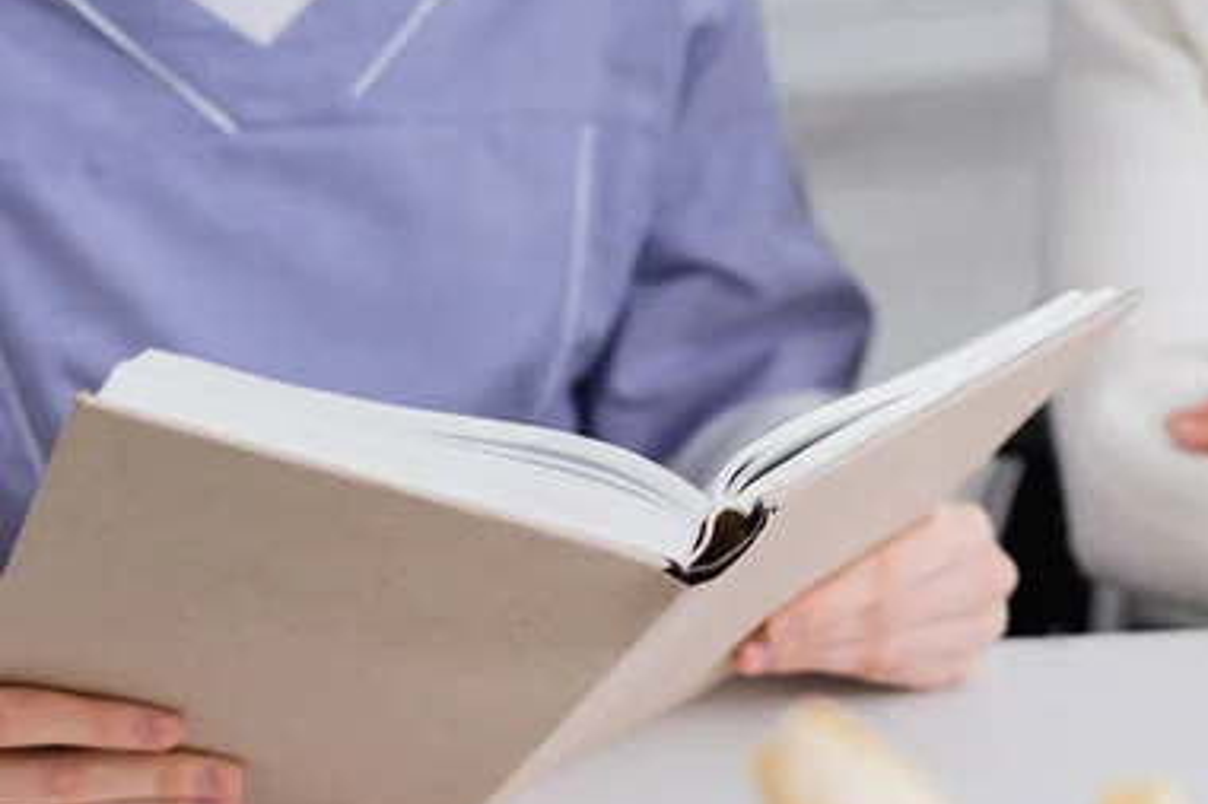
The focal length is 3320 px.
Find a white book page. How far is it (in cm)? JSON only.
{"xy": [430, 456], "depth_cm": 89.0}
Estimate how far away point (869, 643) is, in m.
1.18
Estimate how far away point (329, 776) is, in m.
1.04
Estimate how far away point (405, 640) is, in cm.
95.3
